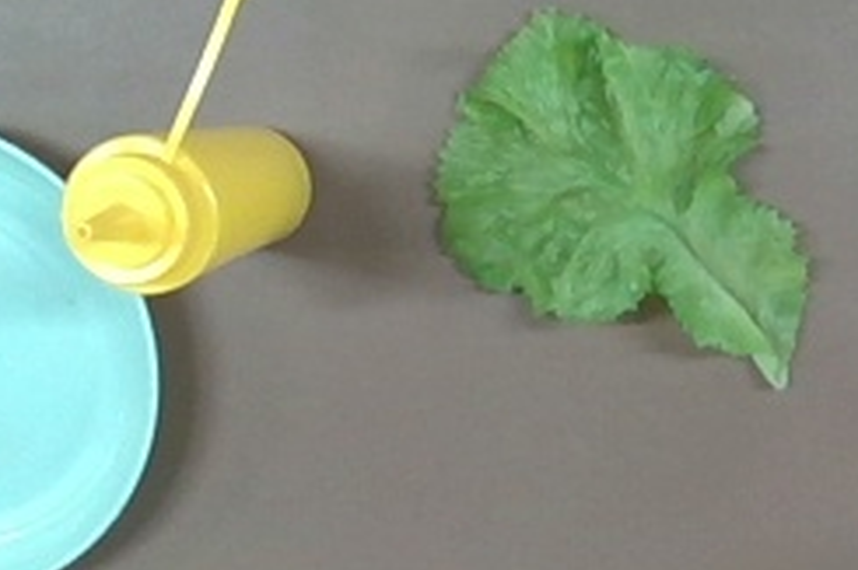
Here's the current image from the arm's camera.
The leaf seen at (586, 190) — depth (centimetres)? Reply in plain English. The range from the camera to the leaf seen at (586, 190) is 53.2 cm.
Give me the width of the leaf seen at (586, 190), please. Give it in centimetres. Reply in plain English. The leaf seen at (586, 190) has a width of 14.2 cm.
